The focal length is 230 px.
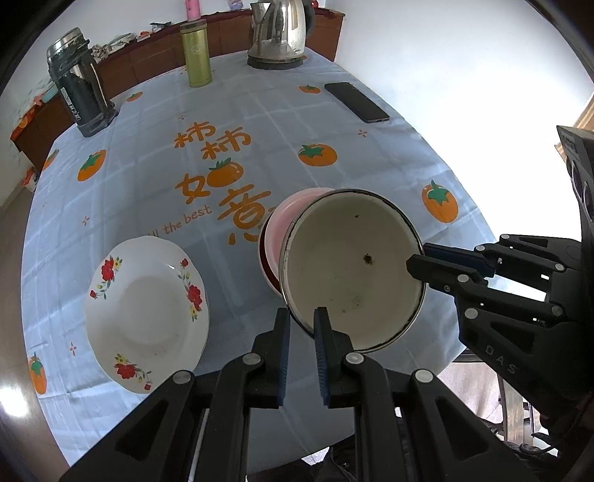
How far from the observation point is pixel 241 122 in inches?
14.00

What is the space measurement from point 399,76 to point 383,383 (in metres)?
2.089

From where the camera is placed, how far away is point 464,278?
105mm

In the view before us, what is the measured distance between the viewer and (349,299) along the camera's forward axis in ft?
0.581

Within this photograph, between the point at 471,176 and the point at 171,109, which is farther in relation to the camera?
the point at 471,176

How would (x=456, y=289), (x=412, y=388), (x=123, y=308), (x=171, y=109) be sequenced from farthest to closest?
1. (x=171, y=109)
2. (x=123, y=308)
3. (x=456, y=289)
4. (x=412, y=388)

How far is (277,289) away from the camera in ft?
0.653

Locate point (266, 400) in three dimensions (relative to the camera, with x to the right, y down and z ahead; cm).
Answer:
(-1.1, 5.0, 6.6)

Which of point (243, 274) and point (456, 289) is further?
point (243, 274)

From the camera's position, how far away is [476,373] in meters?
0.930

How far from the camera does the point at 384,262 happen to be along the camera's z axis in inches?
6.87

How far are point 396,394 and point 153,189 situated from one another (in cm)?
37.9

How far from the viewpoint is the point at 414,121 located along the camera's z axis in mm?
1427

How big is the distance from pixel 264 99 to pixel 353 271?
412 mm

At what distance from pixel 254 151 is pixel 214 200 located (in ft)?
0.352

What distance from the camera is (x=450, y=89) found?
968 millimetres

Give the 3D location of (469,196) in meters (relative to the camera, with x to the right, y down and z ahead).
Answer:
(0.340, -0.119, 0.354)

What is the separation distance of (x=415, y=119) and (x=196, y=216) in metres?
1.861

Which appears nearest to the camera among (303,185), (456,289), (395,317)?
(456,289)

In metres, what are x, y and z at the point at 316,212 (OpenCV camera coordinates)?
(0.011, -0.028, 0.146)

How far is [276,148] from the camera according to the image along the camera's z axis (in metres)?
0.337

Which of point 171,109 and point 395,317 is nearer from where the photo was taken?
point 395,317

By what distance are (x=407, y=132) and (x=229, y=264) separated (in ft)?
1.430
